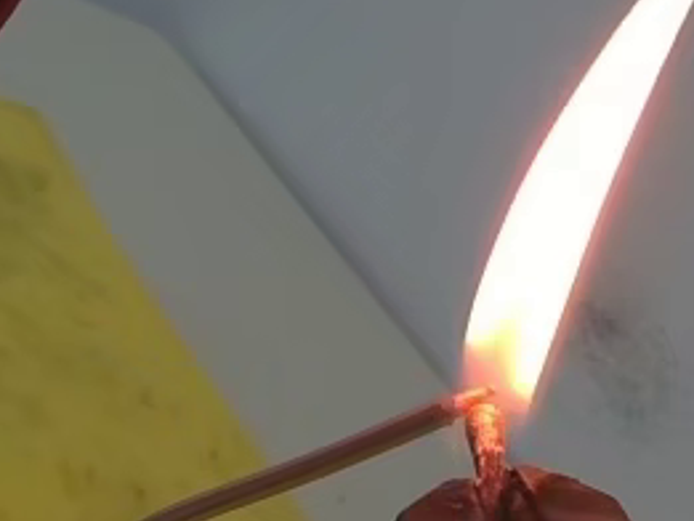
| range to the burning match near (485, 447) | 10.5cm |
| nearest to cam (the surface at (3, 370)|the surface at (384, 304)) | the surface at (3, 370) |
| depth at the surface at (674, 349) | 63.5cm |
